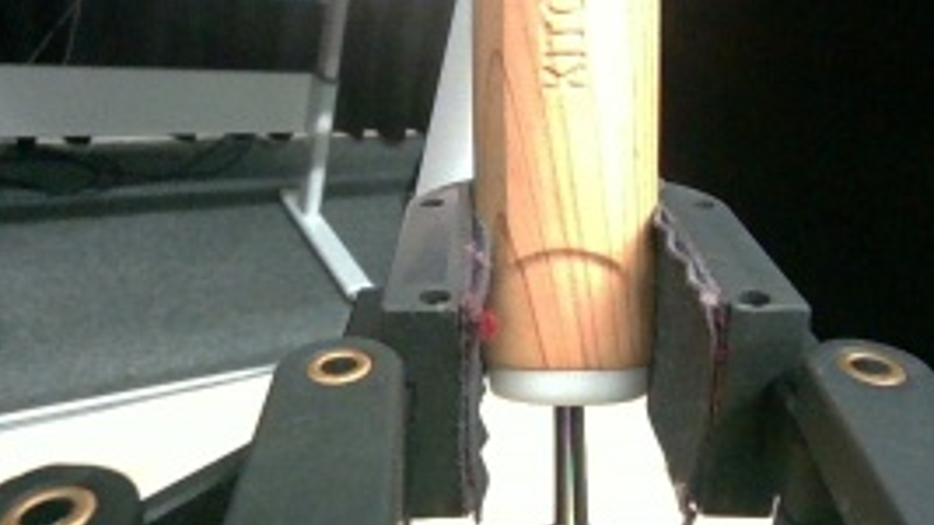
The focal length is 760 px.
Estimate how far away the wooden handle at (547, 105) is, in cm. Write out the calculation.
Real size ≈ 2.4 cm
Edges: (477, 105), (655, 105)
Size in pixels = 655 − 477 = 178 px
Depth = focal length × real size ÷ size in pixels = 760 × 2.4 ÷ 178 = 10.2 cm
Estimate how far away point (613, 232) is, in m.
0.097
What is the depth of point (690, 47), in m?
1.369
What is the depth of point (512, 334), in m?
0.097
